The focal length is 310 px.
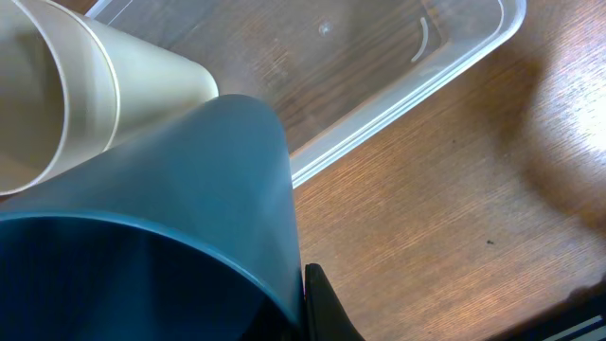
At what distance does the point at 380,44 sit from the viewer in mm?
289

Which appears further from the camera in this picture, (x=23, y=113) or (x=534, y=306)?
(x=534, y=306)

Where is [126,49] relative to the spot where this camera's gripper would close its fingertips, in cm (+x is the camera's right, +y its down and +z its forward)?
(-9.5, -9.9, 6.9)

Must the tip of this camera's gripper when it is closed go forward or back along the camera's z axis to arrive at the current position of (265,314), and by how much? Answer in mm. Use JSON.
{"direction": "back", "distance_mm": 31}

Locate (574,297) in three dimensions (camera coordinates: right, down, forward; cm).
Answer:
(28.5, 13.4, 32.1)

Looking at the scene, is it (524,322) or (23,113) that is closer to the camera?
(23,113)

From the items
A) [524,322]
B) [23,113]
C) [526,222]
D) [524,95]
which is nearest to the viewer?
[23,113]

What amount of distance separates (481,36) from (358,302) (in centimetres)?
28.9

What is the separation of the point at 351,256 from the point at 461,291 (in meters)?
0.126

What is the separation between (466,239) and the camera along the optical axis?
1.054 ft

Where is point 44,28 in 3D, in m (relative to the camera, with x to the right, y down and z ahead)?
(-0.099, -0.054, 0.116)

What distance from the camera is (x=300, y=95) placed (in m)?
0.308

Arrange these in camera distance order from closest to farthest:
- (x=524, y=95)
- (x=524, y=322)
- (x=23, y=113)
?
(x=23, y=113) → (x=524, y=95) → (x=524, y=322)

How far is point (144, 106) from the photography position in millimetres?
174

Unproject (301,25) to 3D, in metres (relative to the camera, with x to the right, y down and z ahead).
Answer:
(-0.003, -0.140, 0.294)

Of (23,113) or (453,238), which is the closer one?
(23,113)

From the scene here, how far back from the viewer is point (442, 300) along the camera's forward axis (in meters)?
0.339

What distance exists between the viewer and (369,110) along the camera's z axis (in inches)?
11.83

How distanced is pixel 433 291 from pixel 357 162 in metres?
0.168

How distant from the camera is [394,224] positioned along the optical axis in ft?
1.072

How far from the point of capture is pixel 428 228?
32.4cm

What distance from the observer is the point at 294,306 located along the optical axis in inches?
2.62

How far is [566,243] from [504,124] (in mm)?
142

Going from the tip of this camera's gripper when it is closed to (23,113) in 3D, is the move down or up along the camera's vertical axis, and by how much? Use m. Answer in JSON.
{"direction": "up", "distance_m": 0.065}

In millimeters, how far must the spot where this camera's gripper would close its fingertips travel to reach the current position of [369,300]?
289

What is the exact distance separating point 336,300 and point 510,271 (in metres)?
0.339

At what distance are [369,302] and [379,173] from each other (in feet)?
0.497
